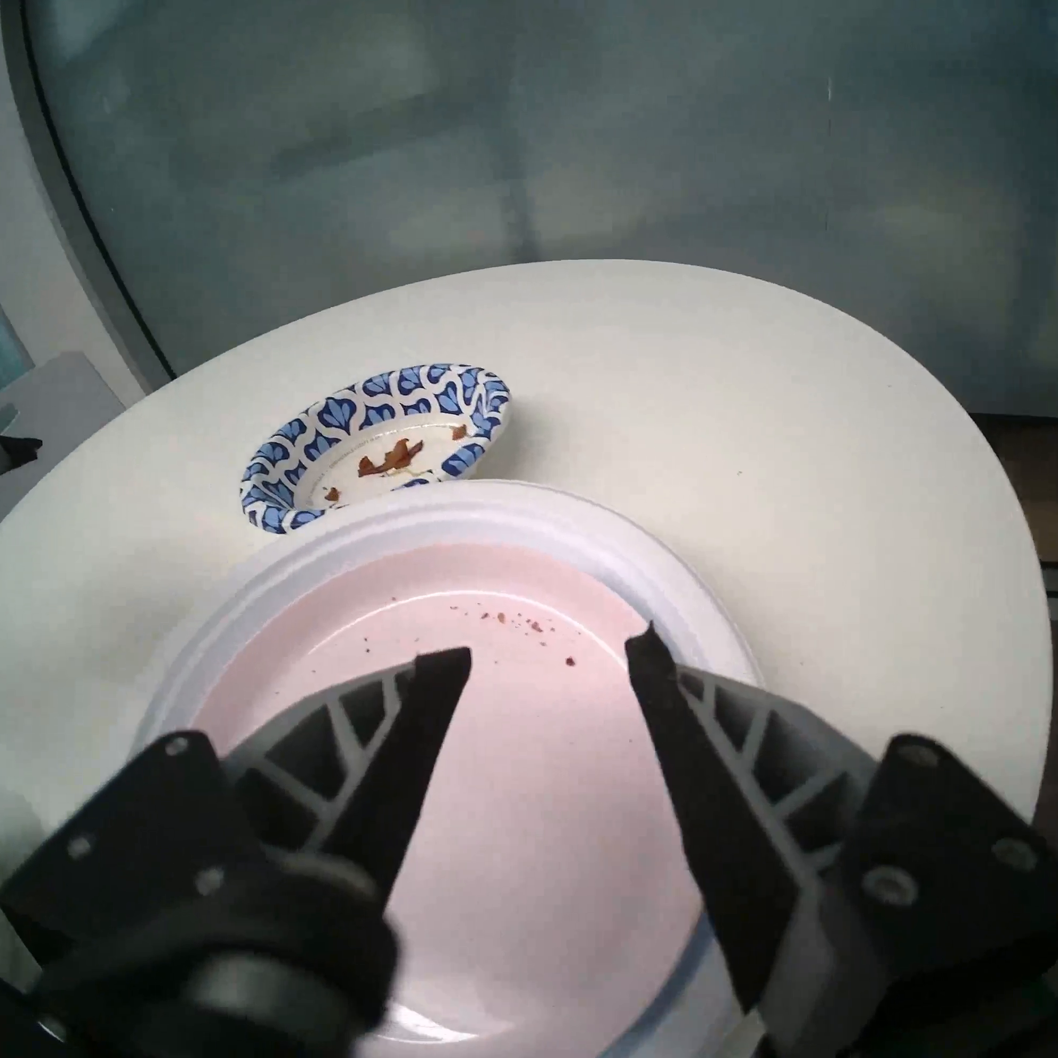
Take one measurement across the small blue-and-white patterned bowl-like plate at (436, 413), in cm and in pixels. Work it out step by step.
Physical span ~ 17.7 cm
Edge pixels: (241, 482), (509, 397)
Span in pixels = sqrt((509 - 241)**2 + (482 - 397)**2) = 281 px
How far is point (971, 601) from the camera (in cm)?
20.3
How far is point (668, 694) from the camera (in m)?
0.100
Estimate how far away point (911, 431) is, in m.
0.293
